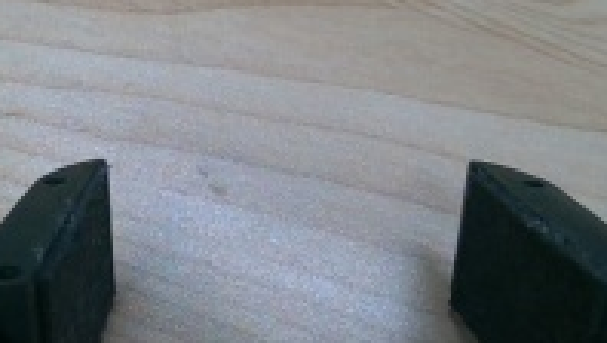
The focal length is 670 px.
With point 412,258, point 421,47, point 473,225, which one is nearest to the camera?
point 473,225

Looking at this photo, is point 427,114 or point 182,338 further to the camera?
point 427,114

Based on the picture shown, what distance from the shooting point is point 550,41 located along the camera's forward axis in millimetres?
143

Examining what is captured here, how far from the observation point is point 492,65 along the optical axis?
0.138m

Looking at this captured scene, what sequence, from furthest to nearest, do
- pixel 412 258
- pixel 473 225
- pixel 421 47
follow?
pixel 421 47
pixel 412 258
pixel 473 225

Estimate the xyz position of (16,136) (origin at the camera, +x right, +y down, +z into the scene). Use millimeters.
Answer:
(-53, -7, 119)

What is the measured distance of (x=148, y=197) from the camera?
11.6 centimetres

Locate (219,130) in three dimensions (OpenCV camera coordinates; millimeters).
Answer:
(-16, -8, 124)

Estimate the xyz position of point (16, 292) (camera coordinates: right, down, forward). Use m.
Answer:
(-0.028, 0.012, 0.062)

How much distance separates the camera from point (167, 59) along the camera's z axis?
132mm

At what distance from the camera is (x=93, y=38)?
0.132 metres

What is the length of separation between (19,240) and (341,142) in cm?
6.9

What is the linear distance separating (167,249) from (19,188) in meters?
0.029

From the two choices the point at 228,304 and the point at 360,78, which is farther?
the point at 360,78

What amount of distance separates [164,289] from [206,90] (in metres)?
0.041

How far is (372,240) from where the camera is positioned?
0.116 m

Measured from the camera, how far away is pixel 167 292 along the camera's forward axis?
107 mm

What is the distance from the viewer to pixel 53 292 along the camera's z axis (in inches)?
2.62

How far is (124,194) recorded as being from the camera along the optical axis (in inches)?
4.56

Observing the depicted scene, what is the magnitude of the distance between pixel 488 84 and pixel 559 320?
68 millimetres

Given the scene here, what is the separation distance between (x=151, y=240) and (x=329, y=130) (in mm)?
39

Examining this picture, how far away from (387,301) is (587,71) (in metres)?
0.066
